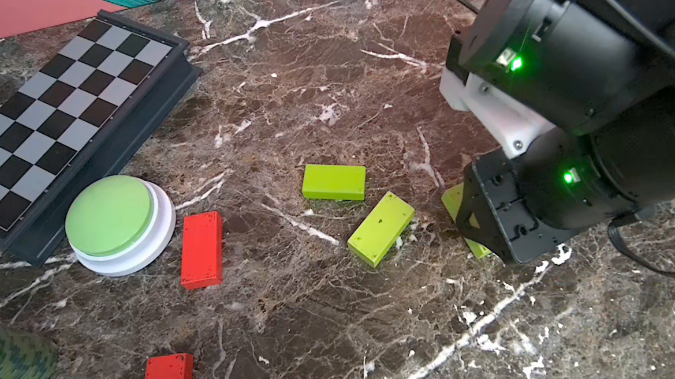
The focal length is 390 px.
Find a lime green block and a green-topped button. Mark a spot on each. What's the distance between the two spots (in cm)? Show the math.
Lime green block: pixel (387, 221), depth ~ 34.1 cm
Green-topped button: pixel (109, 216), depth ~ 32.8 cm
Difference in the image plane ~ 23.5 cm
Depth difference = 34.1 - 32.8 = 1.3 cm
Straight-line distance = sqrt(difference in the image plane**2 + depth difference**2) = sqrt(23.5**2 + 1.3**2) = 23.5 cm
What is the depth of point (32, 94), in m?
0.385
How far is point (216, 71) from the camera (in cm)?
44.6
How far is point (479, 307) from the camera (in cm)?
32.0
